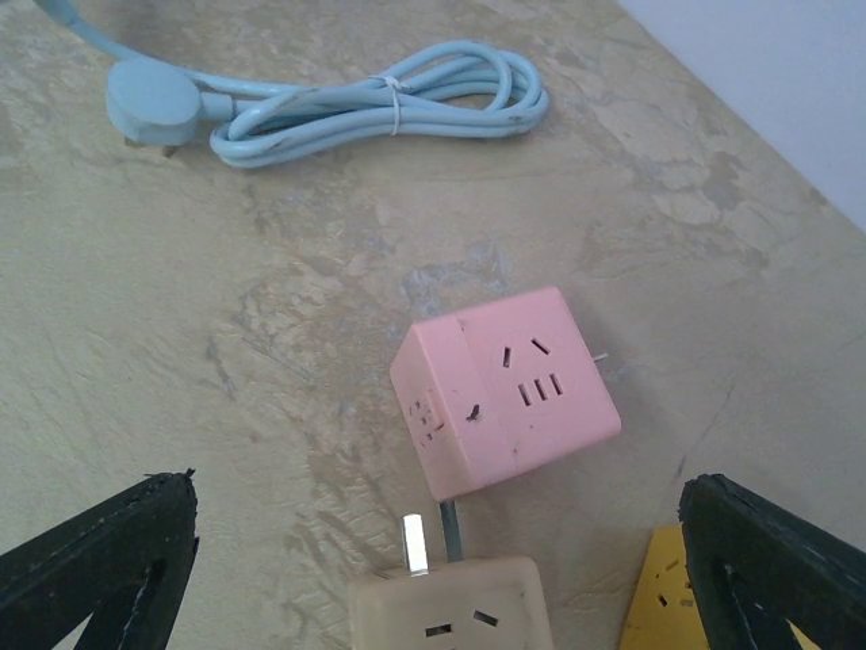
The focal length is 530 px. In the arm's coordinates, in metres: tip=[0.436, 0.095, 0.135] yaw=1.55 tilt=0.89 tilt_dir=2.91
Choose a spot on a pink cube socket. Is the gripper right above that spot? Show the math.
Pink cube socket: at (501, 389)
Going straight down, the gripper lands at: (358, 529)
Offset right in the image: about 0.038 m
Offset up in the image: about 0.043 m
Image right, in the arm's axes = (cos(yaw), sin(yaw)) = (cos(1.55), sin(1.55)) = (0.021, 1.000)
Image up, in the arm's axes = (-sin(yaw), cos(yaw)) = (-1.000, 0.021)
Move = offset right * image right + offset up * image up = 0.038 * (0.021, 1.000) + 0.043 * (-1.000, 0.021) = (-0.042, 0.039) m
Target = tip + move = (0.436, 0.095) + (-0.042, 0.039) = (0.394, 0.134) m
Length of the move = sqrt((-0.042)^2 + 0.039^2) = 0.057 m
Lined up (within 0.02 m)? 0.057 >= 0.02, so no
